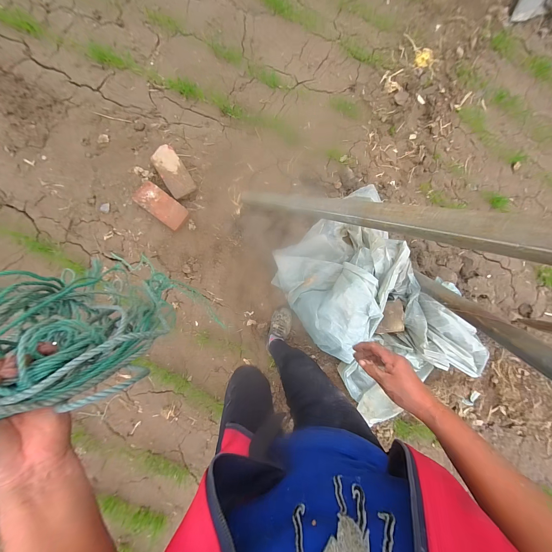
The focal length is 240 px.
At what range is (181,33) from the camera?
3.738 feet

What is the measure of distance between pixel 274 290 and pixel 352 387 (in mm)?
540

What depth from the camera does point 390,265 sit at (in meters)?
0.92

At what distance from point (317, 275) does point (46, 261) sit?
1.20 meters

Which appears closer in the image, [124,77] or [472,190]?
[124,77]

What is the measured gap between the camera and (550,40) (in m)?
1.25

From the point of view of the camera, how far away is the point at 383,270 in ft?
3.04

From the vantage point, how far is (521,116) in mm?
1268

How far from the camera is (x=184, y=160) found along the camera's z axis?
1082mm

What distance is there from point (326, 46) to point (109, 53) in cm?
102.2

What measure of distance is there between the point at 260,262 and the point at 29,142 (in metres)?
1.06

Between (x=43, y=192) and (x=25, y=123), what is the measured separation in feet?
0.93

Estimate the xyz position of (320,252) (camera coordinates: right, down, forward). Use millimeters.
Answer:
(201, -108, 1098)

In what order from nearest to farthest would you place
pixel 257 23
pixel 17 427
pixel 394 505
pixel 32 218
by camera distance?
pixel 394 505, pixel 17 427, pixel 32 218, pixel 257 23

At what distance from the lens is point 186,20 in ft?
3.74

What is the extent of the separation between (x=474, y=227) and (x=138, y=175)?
1180 millimetres

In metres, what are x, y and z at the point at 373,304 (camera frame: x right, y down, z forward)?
(0.360, 0.107, 0.897)

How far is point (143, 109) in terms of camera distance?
110.7 cm

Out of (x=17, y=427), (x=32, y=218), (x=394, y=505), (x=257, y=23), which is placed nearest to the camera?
(x=394, y=505)

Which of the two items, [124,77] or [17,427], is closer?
[17,427]

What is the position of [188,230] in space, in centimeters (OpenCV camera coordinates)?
(-38.7, -20.0, 107.4)

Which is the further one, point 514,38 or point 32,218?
point 514,38

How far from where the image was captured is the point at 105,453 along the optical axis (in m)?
1.05
